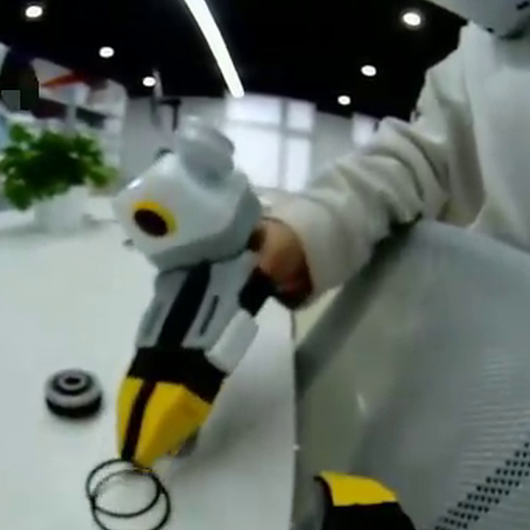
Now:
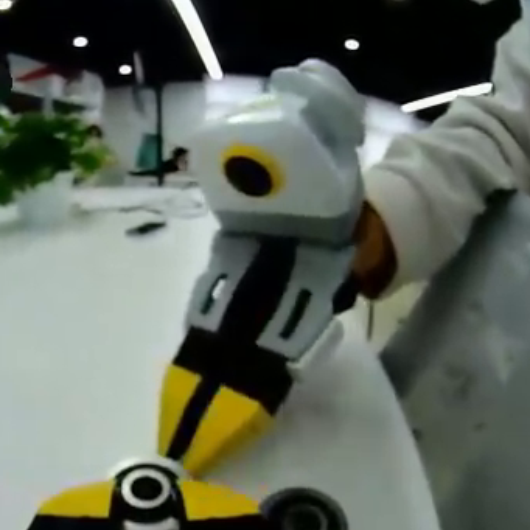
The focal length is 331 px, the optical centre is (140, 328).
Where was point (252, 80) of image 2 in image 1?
[273, 99]
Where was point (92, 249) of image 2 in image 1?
[93, 255]
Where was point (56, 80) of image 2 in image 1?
[81, 87]
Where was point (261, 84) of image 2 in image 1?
[281, 104]
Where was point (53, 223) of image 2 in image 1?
[65, 229]
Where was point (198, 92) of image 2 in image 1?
[218, 109]
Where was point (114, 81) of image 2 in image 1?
[137, 92]
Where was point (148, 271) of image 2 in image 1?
[132, 275]
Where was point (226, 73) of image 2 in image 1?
[247, 92]
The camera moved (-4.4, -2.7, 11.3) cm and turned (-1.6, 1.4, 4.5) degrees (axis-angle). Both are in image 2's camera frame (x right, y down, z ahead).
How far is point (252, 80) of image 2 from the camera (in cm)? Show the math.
Same point in image 1: (273, 99)
Lens distortion: too large to triangulate
Depth by eye ≈ 349.3 cm
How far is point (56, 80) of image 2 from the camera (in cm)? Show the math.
Same point in image 1: (81, 87)
Lens distortion: too large to triangulate
Depth by eye ≈ 287.3 cm
